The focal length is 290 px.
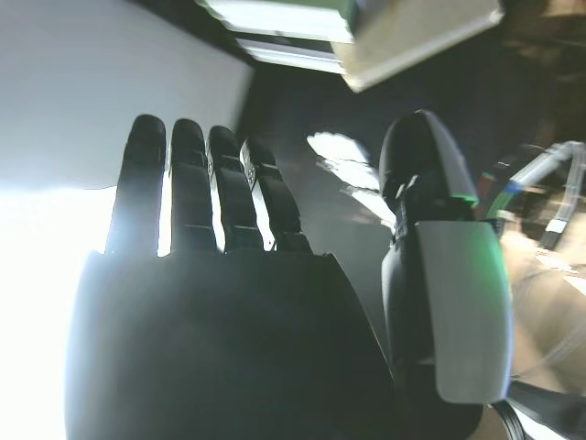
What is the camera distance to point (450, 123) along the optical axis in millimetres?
977

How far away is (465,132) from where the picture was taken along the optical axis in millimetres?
990
